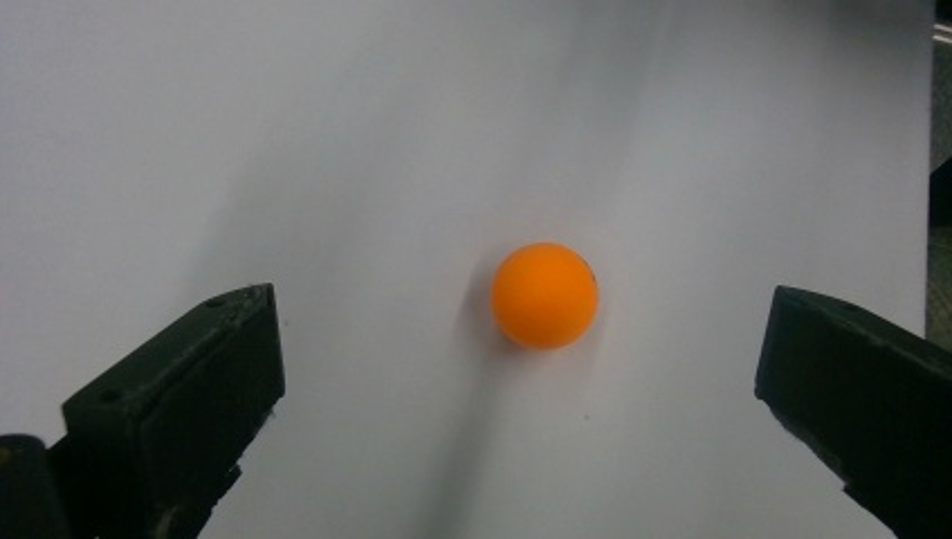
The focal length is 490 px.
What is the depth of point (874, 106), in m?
0.240
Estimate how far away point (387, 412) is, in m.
0.194
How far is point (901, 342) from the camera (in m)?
0.067
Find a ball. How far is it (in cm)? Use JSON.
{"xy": [544, 295], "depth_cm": 17.1}
